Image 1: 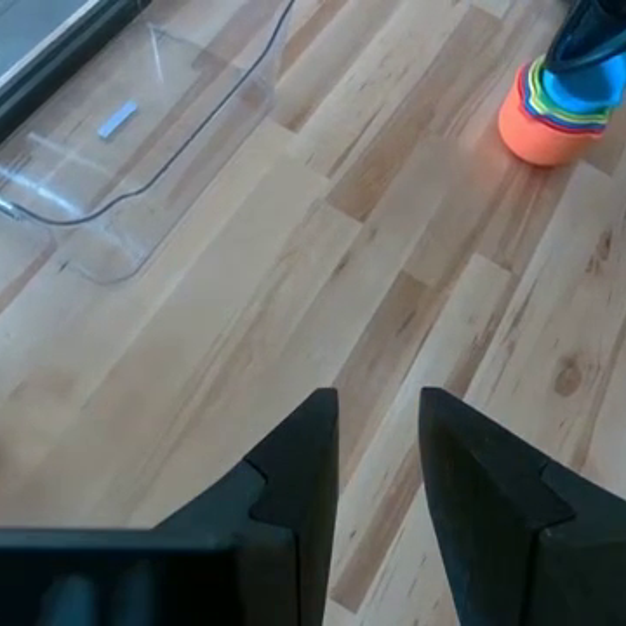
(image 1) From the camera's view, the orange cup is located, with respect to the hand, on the right.
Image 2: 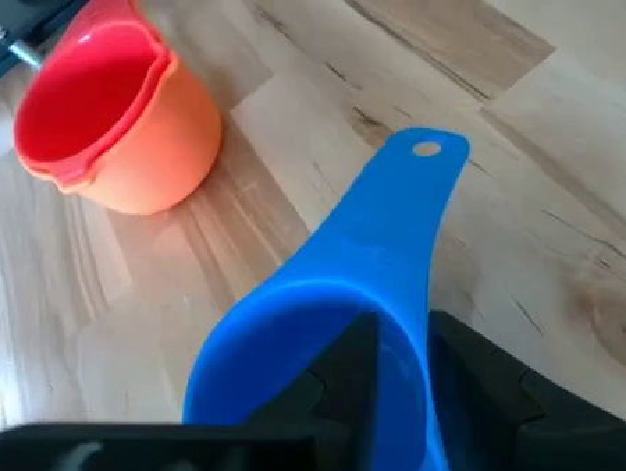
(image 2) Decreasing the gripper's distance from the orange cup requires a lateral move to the left.
